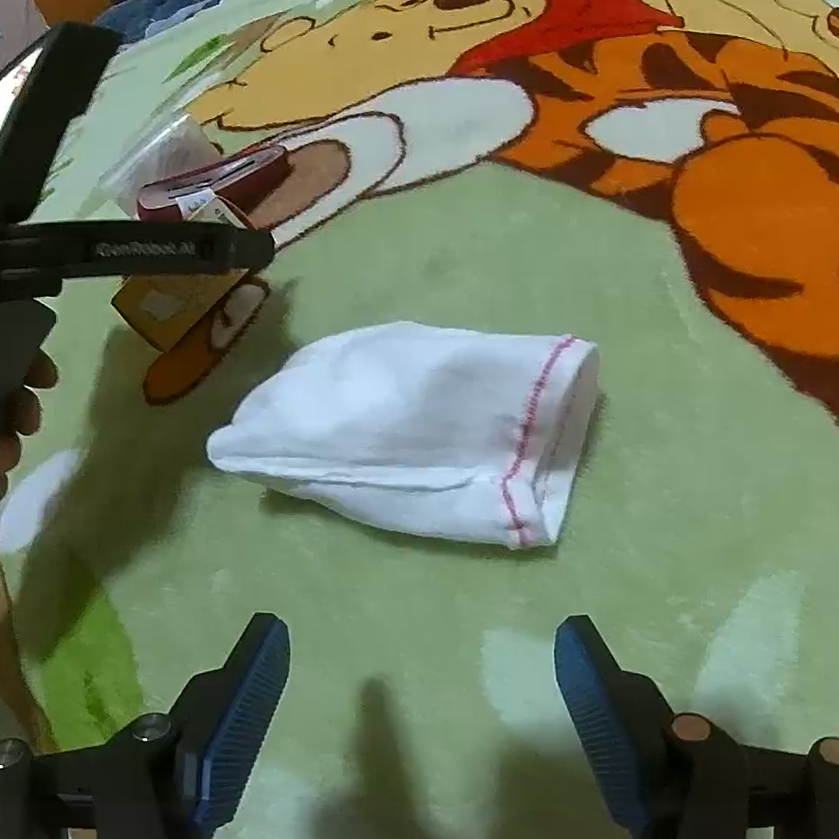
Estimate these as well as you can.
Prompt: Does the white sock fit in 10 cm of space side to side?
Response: Yes

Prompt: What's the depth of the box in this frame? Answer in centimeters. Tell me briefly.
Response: The camera is separated from the box by 24.3 cm.

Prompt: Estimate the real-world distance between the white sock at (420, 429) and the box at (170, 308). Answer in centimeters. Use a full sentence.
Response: The segment joining the white sock and the box has a length of 16.8 cm.

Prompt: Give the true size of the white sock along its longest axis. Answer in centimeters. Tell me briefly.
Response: Physically, the white sock is about 12.0 cm in length.

